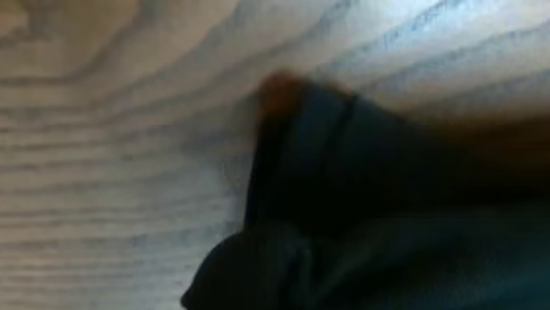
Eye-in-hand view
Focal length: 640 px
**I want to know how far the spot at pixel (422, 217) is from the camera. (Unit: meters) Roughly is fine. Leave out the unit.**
0.21

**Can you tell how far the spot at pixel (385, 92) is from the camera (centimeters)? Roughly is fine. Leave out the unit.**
20

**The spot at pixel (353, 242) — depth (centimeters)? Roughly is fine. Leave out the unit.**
21

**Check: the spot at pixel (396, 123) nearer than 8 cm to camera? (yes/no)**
no

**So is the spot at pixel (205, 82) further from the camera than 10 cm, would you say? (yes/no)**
yes

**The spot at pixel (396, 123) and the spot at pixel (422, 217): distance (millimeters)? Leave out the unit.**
34

